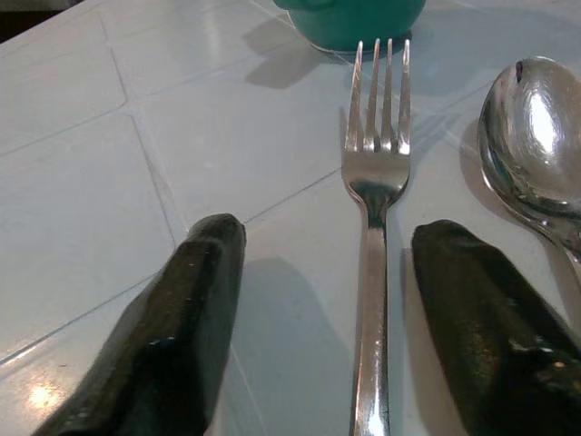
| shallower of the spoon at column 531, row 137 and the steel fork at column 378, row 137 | the spoon |
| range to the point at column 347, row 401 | 8 cm |
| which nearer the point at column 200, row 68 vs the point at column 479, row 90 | the point at column 479, row 90 |
